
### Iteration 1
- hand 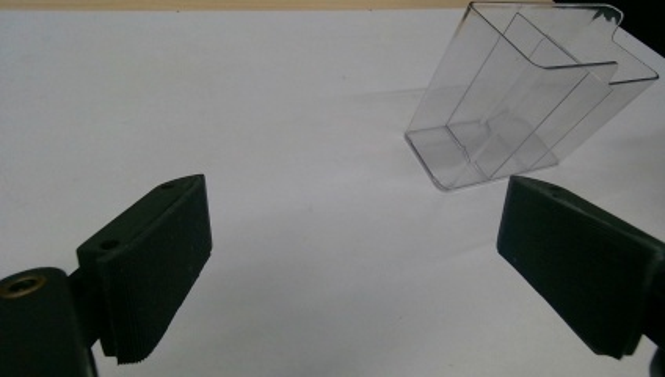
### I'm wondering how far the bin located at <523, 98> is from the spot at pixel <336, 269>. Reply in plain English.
That's roughly 13.2 cm.

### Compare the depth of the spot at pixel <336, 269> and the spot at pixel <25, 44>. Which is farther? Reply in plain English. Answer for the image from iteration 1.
The spot at pixel <25, 44> is the farther one.

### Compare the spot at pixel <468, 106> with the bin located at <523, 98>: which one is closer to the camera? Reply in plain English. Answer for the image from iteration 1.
The bin located at <523, 98>, by the look of it.


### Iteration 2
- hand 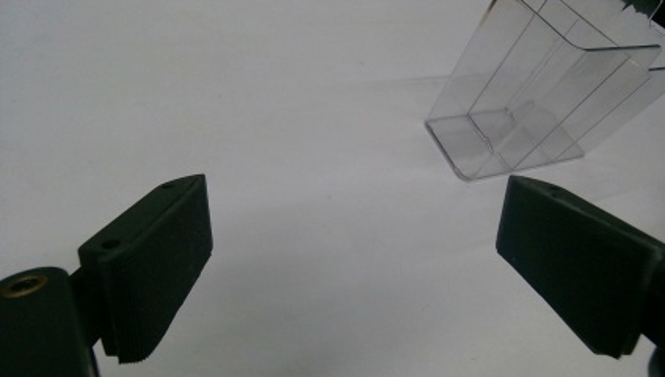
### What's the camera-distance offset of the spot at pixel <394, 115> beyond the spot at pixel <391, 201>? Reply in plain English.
My estimate is 4.6 cm.

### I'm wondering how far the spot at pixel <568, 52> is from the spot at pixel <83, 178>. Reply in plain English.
They're about 24.6 cm apart.


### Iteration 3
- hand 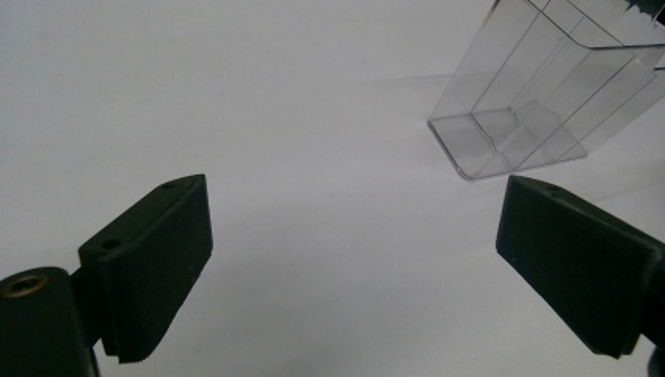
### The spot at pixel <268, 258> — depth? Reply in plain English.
Depth: 17.3 cm.

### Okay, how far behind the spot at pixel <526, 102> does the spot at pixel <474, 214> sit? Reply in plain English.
The spot at pixel <474, 214> is farther by 3.2 cm.

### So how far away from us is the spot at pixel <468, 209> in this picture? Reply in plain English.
The spot at pixel <468, 209> sits about 21.6 cm away.

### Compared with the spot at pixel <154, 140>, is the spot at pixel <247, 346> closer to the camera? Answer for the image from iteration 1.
Yes.

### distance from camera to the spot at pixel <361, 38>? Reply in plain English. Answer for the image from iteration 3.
Roughly 30.3 cm.

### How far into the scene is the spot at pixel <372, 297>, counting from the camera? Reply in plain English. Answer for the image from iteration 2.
It's roughly 17.2 cm from the lens.

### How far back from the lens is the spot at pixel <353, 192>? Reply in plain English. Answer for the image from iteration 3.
Maybe 20.6 cm.

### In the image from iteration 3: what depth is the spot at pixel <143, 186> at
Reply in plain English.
18.2 cm.

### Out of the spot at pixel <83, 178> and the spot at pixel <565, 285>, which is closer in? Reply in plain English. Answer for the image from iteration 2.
the spot at pixel <565, 285>

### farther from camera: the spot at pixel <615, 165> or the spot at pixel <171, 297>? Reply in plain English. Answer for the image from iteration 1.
The spot at pixel <615, 165> is farther.

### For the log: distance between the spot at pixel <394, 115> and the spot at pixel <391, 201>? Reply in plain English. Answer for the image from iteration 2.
Estimated: 7.9 cm.

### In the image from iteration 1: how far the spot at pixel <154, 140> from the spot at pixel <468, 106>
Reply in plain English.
Looks like 19.6 cm.

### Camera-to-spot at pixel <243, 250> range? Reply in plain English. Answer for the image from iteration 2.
The camera is 17.3 cm from the spot at pixel <243, 250>.

